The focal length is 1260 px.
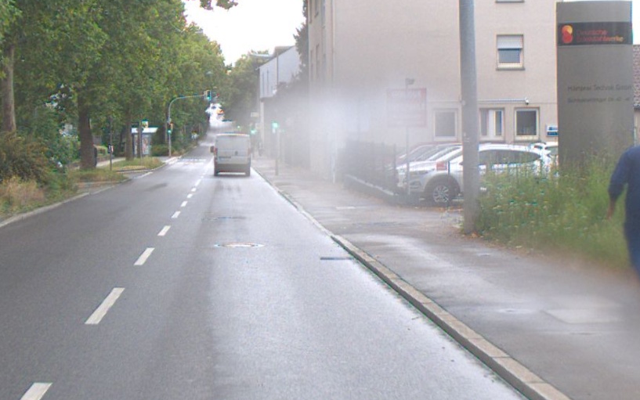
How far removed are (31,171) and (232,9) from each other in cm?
3192

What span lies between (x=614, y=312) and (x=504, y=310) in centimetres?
99

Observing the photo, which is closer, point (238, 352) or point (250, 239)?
point (238, 352)

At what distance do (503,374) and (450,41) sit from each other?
156ft

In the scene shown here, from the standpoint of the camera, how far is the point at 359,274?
16.7m

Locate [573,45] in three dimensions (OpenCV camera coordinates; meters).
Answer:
(4.45, -2.60, 22.37)

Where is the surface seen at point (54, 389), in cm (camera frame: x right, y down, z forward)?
(-175, 119, 832)

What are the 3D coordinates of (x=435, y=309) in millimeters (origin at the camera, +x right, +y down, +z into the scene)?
(1118, 1009, 12357)

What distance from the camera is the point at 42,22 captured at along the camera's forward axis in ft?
116

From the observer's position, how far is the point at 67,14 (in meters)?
37.6

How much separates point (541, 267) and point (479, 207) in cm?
633

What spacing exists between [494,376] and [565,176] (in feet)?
38.2

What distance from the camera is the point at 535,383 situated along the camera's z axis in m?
8.28

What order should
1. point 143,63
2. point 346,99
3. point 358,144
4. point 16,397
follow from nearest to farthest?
point 16,397
point 358,144
point 346,99
point 143,63

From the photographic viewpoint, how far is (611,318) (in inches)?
444

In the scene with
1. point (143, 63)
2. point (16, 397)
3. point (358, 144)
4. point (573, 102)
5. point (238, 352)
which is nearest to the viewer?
point (16, 397)

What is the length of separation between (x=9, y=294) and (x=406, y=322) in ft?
14.9

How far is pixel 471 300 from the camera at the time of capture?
12.7m

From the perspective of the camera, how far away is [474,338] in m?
10.3

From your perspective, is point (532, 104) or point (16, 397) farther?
point (532, 104)

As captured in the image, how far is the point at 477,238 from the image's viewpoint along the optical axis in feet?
70.3

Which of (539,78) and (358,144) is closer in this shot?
(358,144)

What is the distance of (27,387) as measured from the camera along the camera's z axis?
839 cm
